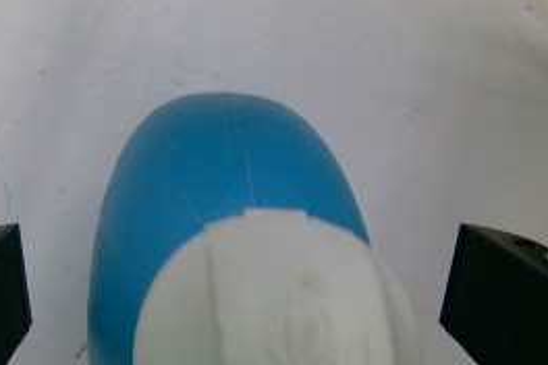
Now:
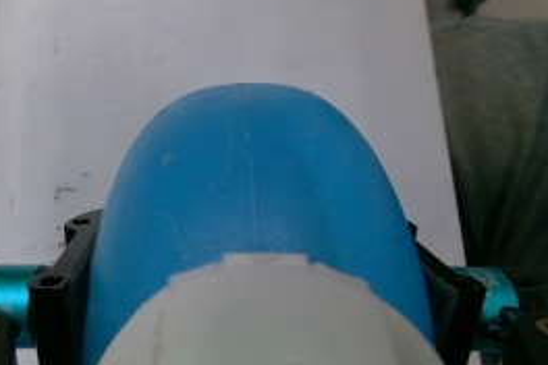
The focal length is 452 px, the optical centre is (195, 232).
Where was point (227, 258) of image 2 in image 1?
moved
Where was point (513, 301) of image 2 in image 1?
on the gripper
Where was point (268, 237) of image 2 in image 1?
moved
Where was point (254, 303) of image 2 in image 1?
moved
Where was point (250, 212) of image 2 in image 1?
moved
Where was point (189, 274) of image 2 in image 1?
moved
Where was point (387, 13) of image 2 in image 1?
hidden
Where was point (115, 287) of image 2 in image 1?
on the gripper
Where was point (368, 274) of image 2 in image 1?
on the gripper
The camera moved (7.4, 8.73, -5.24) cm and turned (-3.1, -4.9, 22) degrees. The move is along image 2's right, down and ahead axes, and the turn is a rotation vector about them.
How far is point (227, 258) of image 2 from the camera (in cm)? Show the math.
Match in image 1: it moved, so can't triangulate
Estimated depth ≈ 7.6 cm
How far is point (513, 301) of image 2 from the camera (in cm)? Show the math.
Match in image 1: it moves with the camera, so can't triangulate
Estimated depth ≈ 9.4 cm
